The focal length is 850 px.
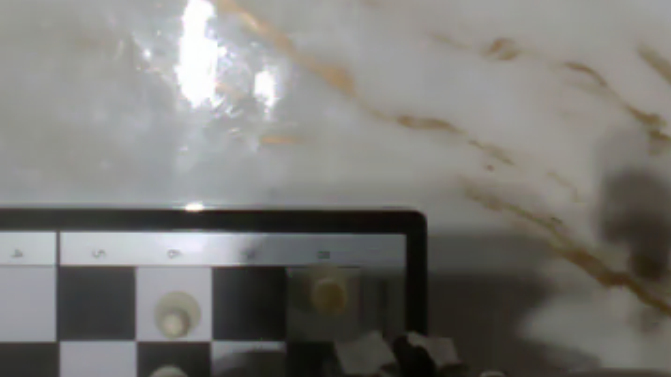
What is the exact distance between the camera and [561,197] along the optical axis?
27.8cm

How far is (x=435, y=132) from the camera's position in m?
0.272

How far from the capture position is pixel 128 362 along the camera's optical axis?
24.7 cm

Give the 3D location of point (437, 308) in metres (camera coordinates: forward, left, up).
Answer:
(0.273, -0.032, -0.038)

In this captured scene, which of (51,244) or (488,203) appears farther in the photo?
(488,203)

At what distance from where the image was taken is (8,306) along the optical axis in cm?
24.3

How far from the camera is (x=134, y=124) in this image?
26.0 centimetres

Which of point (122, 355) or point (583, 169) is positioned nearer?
point (122, 355)

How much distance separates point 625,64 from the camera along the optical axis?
27.9cm

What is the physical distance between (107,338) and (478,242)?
0.119m

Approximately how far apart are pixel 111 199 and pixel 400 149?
9.2cm

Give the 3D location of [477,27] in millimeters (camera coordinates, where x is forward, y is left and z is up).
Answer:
(273, -44, 51)

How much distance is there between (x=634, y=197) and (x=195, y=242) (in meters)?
0.139

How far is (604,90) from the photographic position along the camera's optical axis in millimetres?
278

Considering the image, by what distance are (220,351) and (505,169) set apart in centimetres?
10.6

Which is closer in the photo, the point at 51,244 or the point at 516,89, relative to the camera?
the point at 51,244

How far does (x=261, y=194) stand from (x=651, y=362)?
0.134 metres

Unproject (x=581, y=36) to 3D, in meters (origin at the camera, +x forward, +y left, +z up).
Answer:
(0.277, -0.077, 0.048)

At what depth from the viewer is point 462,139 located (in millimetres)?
273

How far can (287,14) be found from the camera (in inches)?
10.45

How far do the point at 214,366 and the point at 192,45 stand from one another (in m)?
0.099
